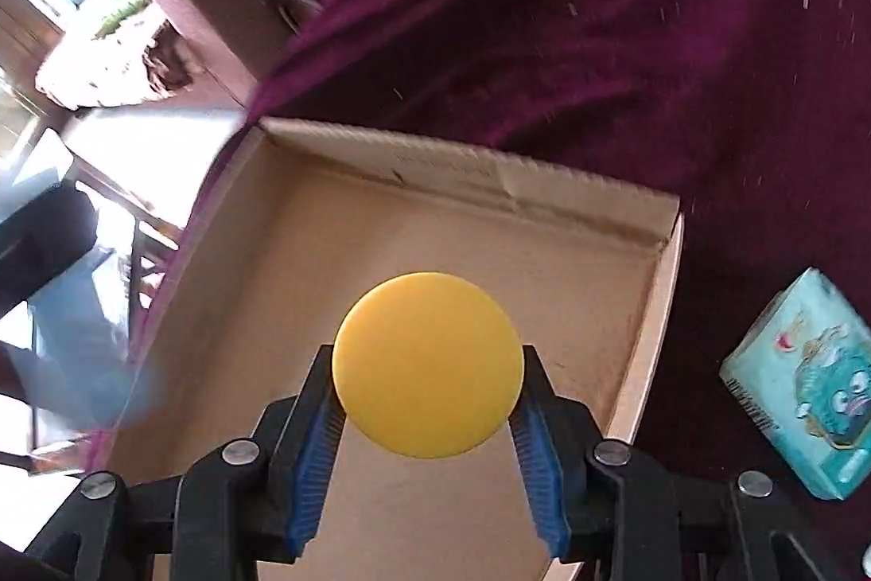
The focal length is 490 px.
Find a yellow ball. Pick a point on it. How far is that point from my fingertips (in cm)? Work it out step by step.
Where the fingertips would meet: pixel (427, 374), depth ≈ 12.9 cm
Yellow ball: pixel (428, 356), depth ≈ 9.4 cm
Forward = object depth - fingertip depth = 9.4 - 12.9 = -3.5 cm
Right of the fingertips ≈ 0.0 cm
Down from the fingertips ≈ -1.4 cm
Straight-line distance = √(forward² + right² + down²) = √((-3.5)² + 0.0² + (-1.4)²) = 3.8 cm
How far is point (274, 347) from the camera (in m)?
0.218
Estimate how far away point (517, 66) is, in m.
0.242
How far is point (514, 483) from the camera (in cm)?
16.2
